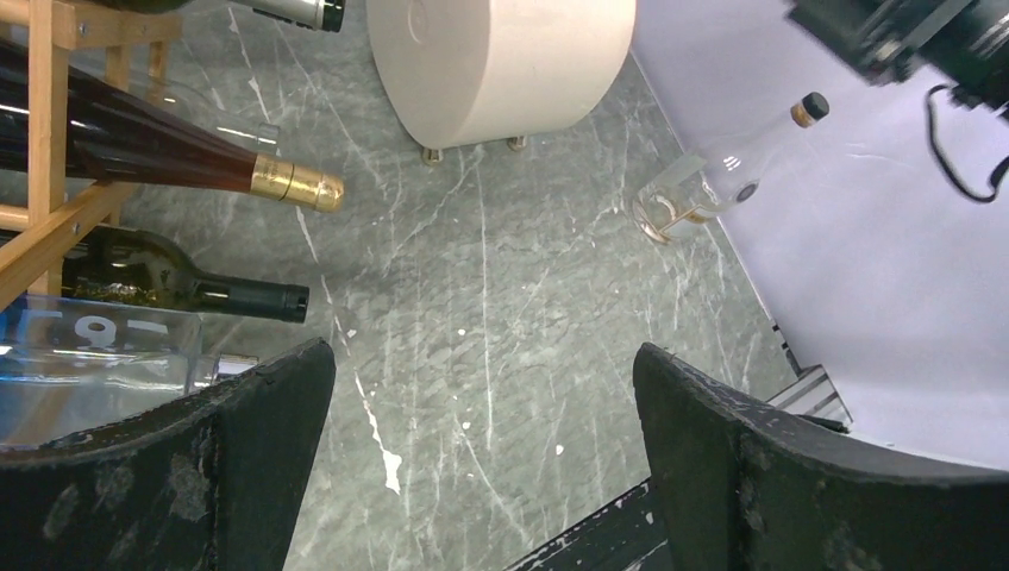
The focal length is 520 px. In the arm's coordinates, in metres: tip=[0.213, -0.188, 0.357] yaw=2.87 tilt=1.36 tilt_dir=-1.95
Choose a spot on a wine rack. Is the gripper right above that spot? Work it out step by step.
Wine rack: pixel (71, 24)
Spot straight below the gripper: (311, 465)
Gap right in the image ≈ -0.171 m
Gap up in the image ≈ 0.170 m
Image right, in the arm's axes = (cos(yaw), sin(yaw)) = (cos(2.87), sin(2.87)) = (-0.963, 0.268)
Image up, in the arm's axes = (-sin(yaw), cos(yaw)) = (-0.268, -0.963)
Move = gap right * image right + gap up * image up = -0.171 * (-0.963, 0.268) + 0.170 * (-0.268, -0.963) = (0.119, -0.210) m
Target = tip + move = (0.213, -0.188) + (0.119, -0.210) = (0.332, -0.398) m
Length of the move = sqrt(0.119^2 + (-0.210)^2) = 0.241 m
Lined up (within 0.02 m)? 0.241 >= 0.02, so no
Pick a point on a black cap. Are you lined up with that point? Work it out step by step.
Black cap: pixel (334, 23)
Spot straight below the gripper: (311, 465)
Gap right in the image ≈ -0.057 m, ignoring height (the point only appears right of the landing spot because of the viewpoint)
Gap up in the image ≈ 0.244 m
Image right, in the arm's axes = (cos(yaw), sin(yaw)) = (cos(2.87), sin(2.87)) = (-0.963, 0.268)
Image up, in the arm's axes = (-sin(yaw), cos(yaw)) = (-0.268, -0.963)
Move = gap right * image right + gap up * image up = -0.057 * (-0.963, 0.268) + 0.244 * (-0.268, -0.963) = (-0.011, -0.250) m
Target = tip + move = (0.213, -0.188) + (-0.011, -0.250) = (0.202, -0.438) m
Length of the move = sqrt((-0.011)^2 + (-0.250)^2) = 0.250 m
Lined up (within 0.02 m)? 0.250 >= 0.02, so no
